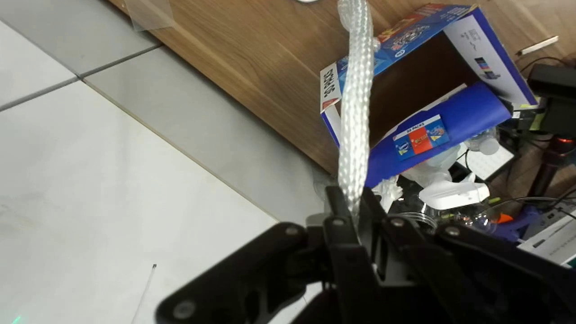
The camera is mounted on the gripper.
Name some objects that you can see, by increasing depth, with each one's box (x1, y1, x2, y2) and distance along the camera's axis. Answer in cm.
1. blue cardboard box: [320, 4, 536, 187]; 48.3 cm
2. clear plastic bottle: [464, 127, 500, 155]; 51.9 cm
3. white plastic bottle: [402, 145, 490, 210]; 52.1 cm

